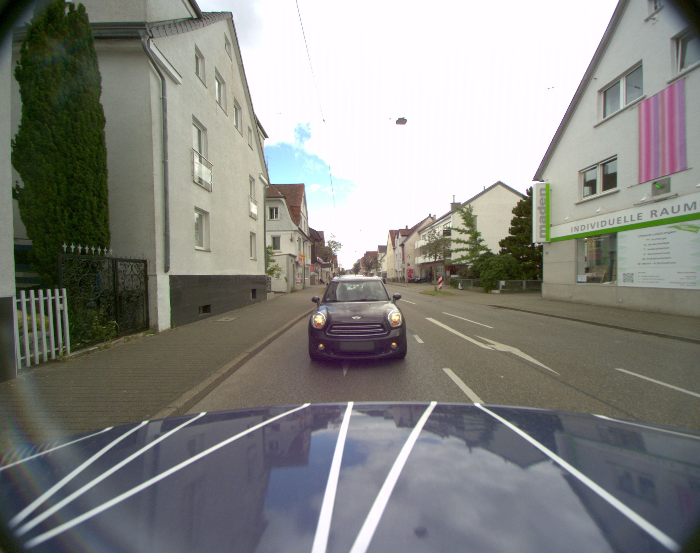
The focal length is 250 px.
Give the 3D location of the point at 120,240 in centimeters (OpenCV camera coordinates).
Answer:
(-573, -96, 611)

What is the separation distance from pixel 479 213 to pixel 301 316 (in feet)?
95.6

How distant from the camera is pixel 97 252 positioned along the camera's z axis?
5.06 metres

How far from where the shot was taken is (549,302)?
13.0 meters

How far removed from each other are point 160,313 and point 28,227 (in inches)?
112

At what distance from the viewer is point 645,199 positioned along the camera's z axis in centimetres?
885

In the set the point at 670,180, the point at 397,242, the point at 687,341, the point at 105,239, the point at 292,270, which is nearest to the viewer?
the point at 105,239

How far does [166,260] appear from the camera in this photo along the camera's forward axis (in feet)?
21.6

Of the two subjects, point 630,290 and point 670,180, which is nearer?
point 670,180

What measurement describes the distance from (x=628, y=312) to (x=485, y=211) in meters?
24.1

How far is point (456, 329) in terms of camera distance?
738cm

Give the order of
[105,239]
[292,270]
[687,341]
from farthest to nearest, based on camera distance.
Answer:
[292,270]
[687,341]
[105,239]

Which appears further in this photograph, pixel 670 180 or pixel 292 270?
pixel 292 270

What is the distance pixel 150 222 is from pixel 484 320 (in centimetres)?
1070

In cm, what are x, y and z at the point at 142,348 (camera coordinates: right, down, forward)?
(-466, 154, 550)

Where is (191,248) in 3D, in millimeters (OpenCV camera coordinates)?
(-5023, -967, 7723)

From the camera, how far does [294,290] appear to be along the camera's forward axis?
22.4 meters

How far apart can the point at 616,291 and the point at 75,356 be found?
16544mm

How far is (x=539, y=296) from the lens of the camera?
15622mm

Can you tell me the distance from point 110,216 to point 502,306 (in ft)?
50.5

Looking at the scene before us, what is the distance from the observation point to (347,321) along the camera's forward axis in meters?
4.17

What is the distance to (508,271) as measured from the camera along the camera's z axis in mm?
17821

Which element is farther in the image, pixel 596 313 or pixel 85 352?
pixel 596 313
